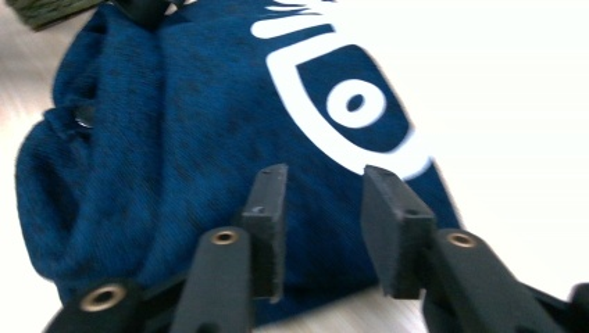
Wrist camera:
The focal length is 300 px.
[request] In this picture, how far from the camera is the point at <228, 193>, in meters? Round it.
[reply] The point at <228, 193> sits about 0.11m away.
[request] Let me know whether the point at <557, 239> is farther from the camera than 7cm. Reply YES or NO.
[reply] YES.
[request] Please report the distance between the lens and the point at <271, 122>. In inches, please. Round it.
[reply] Around 5in.
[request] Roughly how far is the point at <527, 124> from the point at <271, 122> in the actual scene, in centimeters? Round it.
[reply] approx 15cm
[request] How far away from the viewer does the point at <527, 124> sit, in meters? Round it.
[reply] 0.17m, roughly.
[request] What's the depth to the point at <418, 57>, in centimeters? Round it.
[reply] Depth: 21cm.
